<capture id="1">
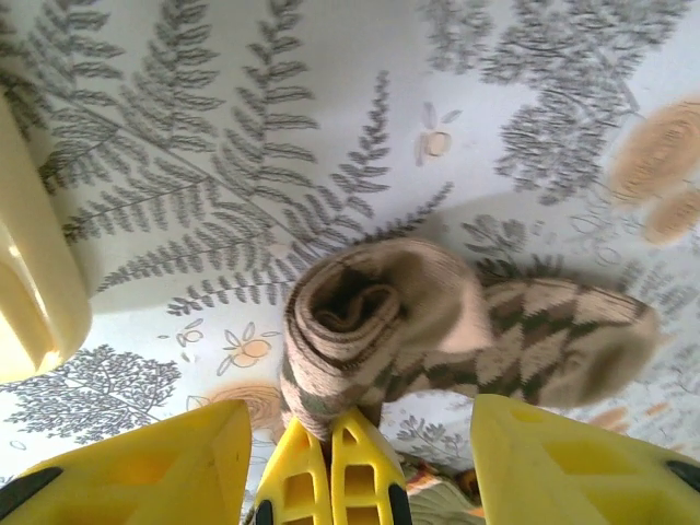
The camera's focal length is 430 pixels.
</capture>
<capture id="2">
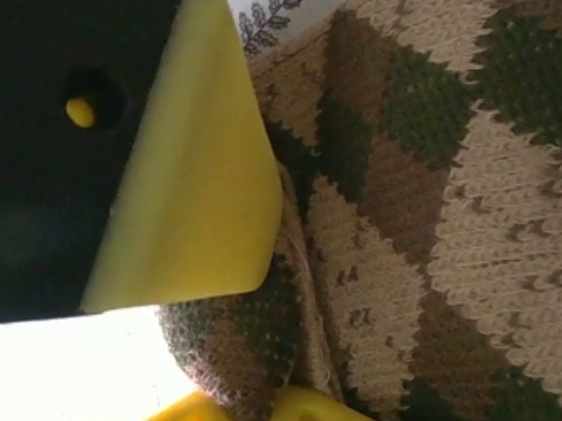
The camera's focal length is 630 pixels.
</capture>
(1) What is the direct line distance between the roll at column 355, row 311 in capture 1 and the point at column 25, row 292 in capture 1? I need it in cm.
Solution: 8.7 centimeters
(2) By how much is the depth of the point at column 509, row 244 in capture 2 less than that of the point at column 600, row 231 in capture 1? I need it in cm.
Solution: 9.7 centimeters
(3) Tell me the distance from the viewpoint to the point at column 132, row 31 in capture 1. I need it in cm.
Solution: 8.7 centimeters
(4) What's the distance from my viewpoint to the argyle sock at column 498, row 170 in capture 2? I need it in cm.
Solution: 7.6 centimeters
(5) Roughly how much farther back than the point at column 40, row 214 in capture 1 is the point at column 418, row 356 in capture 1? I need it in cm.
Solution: 8.8 centimeters
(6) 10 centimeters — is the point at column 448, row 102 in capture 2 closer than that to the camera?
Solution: Yes
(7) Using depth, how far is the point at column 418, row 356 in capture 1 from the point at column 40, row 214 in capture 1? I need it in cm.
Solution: 14.1 centimeters
